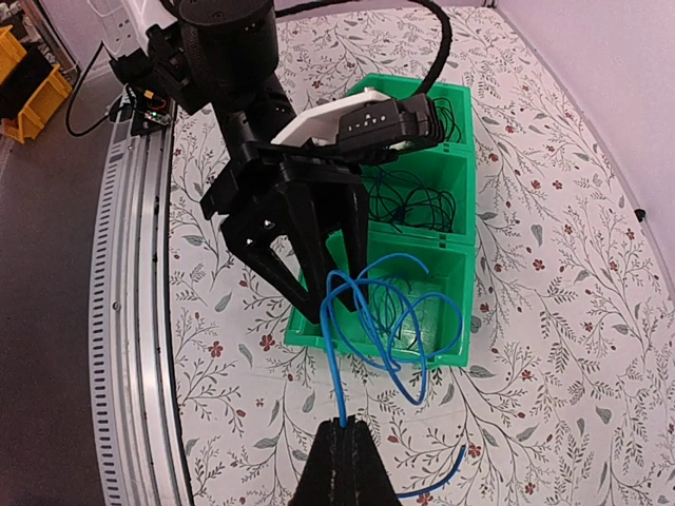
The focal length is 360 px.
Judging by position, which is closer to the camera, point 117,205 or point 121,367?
point 121,367

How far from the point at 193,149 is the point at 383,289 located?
0.36 metres

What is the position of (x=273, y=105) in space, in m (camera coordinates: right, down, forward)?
(-0.045, -0.101, 0.235)

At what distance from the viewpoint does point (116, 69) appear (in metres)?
0.45

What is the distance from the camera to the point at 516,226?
438 millimetres

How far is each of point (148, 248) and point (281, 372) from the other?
0.820 ft

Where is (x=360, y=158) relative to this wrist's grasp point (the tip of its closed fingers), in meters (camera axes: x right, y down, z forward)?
(0.010, -0.102, 0.095)

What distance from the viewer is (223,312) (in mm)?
409

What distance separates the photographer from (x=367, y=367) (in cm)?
37.9

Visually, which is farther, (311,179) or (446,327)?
(446,327)

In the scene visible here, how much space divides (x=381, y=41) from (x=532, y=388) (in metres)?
0.62

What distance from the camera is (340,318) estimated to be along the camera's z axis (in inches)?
15.73

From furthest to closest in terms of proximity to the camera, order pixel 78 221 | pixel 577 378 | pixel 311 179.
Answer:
1. pixel 78 221
2. pixel 577 378
3. pixel 311 179

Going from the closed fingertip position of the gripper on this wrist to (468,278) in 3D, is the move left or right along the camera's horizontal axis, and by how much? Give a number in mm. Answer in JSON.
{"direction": "right", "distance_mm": 124}

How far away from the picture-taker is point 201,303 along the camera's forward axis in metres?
0.41

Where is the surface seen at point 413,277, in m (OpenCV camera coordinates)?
(0.087, 0.032, 0.412)

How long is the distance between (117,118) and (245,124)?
507 mm

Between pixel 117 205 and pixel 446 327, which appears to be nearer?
pixel 446 327

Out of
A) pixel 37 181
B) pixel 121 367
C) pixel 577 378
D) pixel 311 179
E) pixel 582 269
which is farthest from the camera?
pixel 37 181

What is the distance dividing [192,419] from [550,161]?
606mm

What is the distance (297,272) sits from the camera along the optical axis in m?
0.42

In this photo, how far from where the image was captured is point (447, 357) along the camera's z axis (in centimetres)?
30.5

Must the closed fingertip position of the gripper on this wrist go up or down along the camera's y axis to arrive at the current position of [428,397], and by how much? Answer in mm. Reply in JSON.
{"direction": "down", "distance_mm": 108}

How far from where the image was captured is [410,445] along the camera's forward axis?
0.34 meters

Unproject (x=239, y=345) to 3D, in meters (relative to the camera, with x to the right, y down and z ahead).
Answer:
(-0.114, 0.109, 0.394)

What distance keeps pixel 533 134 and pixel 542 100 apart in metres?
0.10

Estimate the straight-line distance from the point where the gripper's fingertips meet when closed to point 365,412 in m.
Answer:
0.29
